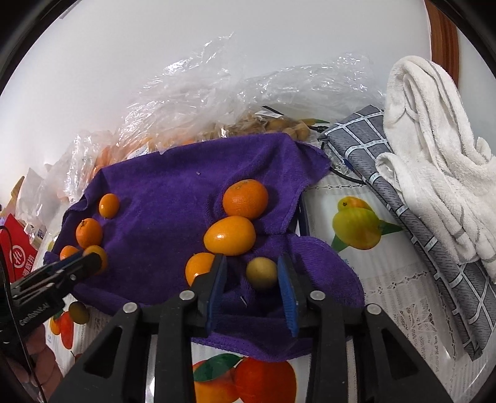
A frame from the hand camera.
[request] Which lies at the greater depth: the tablecloth at pixel (356, 229) or the small yellow-green fruit at pixel (262, 273)?
[reply] tablecloth
[request] Can I get the width of the kumquat at pixel (230, 235)? In cm, please.
[reply] 4
[request] Give me the depth of the grey checked cloth at pixel (403, 211). In cm, please.
[reply] 13
[request] How far away from the viewer does the mandarin at pixel (245, 199) sit? In cm, please.
[reply] 16
